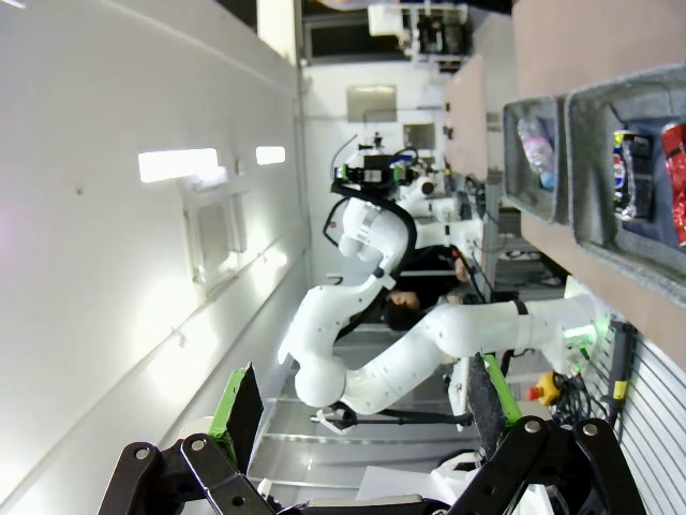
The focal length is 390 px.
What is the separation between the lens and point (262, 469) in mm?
3719

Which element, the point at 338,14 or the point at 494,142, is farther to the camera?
the point at 338,14

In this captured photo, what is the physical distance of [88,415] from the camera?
1.599 metres

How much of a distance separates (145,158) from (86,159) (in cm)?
51.3

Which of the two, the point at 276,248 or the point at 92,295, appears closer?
the point at 92,295

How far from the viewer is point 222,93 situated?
10.240 ft

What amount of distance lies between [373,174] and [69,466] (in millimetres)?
1922

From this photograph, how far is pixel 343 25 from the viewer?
4902 millimetres

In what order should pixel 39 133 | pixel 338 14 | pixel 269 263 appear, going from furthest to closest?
pixel 338 14 > pixel 269 263 > pixel 39 133

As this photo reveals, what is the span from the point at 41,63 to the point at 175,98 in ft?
3.997

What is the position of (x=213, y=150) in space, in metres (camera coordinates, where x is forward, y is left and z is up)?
(2.993, 1.026, 0.934)

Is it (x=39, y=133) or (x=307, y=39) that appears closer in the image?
(x=39, y=133)

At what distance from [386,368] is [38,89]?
1.881 meters

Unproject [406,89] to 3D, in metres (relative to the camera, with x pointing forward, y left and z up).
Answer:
(5.299, -0.972, 2.571)

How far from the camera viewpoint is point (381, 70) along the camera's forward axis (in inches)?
205.96

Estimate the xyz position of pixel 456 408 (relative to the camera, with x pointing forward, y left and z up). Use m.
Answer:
(2.205, -0.701, -0.860)

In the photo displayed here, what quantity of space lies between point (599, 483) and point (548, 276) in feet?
7.589

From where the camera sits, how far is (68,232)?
5.157 feet

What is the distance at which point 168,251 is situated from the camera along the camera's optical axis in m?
2.411

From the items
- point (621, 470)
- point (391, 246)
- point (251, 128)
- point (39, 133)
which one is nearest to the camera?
point (621, 470)

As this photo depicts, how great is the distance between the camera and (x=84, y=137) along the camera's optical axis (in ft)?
5.390

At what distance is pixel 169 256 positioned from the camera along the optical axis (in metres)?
2.424

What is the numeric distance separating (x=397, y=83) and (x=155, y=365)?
4906 mm
